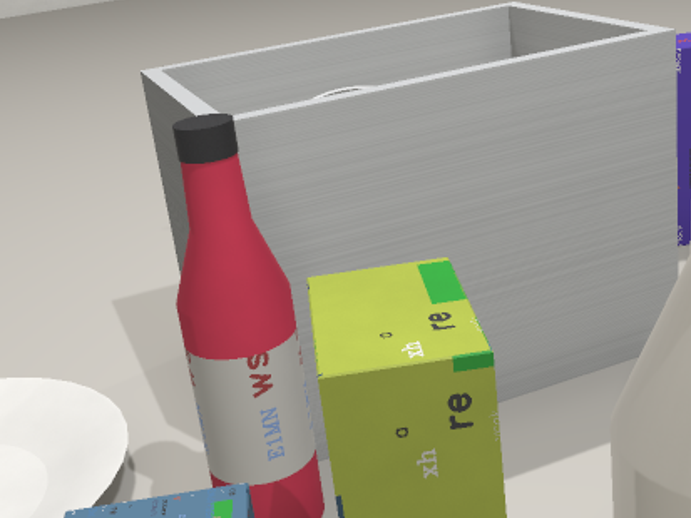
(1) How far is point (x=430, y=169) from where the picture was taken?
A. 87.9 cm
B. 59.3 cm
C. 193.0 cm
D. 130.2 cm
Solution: B
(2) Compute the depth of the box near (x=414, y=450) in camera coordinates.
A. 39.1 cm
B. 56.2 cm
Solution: A
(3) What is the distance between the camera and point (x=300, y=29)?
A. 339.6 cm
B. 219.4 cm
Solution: B
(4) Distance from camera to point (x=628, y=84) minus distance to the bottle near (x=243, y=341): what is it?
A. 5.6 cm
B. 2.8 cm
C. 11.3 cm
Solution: C
